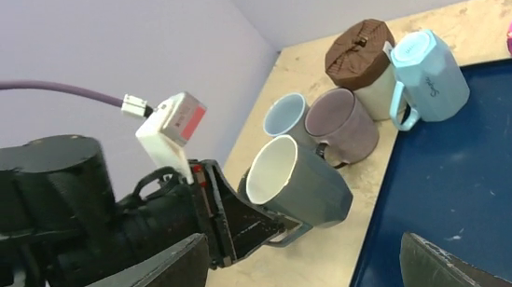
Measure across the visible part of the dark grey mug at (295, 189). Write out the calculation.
True span ≈ 11.1 cm
Edge pixels: (269, 143), (318, 227)
Apparent span = sqrt((318 - 269)^2 + (227 - 143)^2) = 97 px
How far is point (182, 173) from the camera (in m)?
0.309
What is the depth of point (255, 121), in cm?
82.3
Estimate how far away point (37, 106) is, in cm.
58.1
